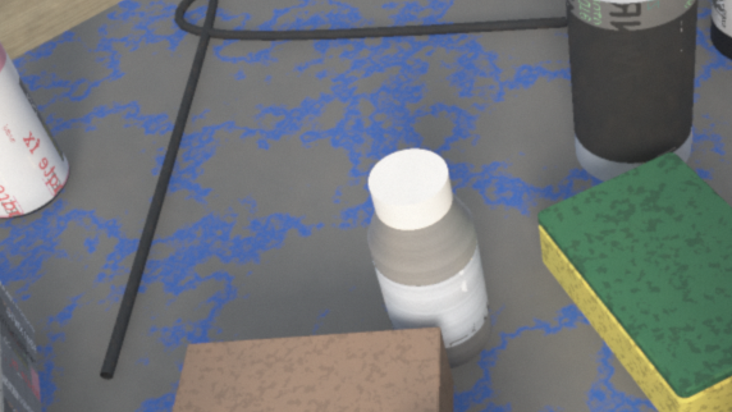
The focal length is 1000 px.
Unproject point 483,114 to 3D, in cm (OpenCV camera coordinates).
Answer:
(6.3, -4.9, 53.2)

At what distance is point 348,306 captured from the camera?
458 millimetres

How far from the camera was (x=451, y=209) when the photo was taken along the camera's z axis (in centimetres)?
37.6

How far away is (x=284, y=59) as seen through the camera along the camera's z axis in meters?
0.602

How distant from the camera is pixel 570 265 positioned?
41.7 cm

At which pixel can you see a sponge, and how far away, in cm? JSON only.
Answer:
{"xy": [686, 292], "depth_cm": 38.6}

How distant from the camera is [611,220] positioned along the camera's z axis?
1.376 feet

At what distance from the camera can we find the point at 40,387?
1.511ft

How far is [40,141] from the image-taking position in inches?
20.88

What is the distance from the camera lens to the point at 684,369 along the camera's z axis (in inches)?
14.28

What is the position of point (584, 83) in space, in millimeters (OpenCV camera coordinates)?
(98, -55, 447)
